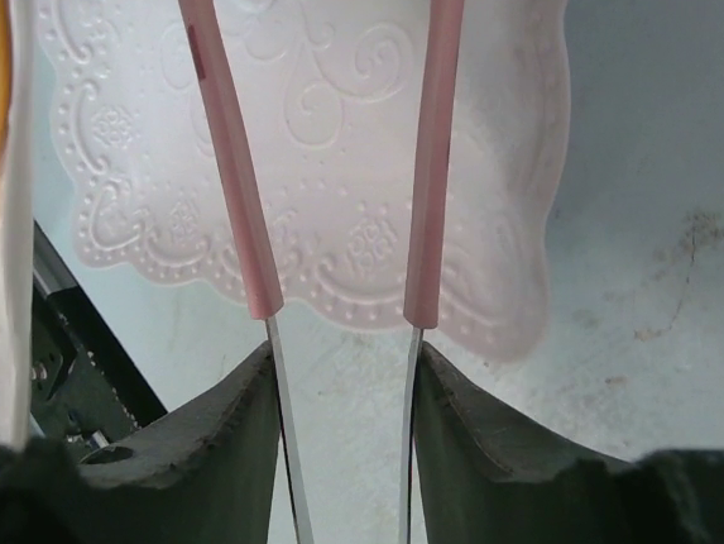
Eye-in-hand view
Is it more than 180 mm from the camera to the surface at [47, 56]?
yes
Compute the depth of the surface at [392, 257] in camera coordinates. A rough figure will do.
approximately 193 mm
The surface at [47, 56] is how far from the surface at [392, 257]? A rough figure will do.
approximately 203 mm
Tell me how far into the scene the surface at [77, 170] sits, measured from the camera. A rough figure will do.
approximately 272 mm
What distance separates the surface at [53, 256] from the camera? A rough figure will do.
approximately 351 mm
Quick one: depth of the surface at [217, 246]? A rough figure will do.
approximately 238 mm
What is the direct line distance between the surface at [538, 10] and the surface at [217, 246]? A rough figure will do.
approximately 153 mm
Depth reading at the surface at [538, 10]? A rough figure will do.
approximately 159 mm
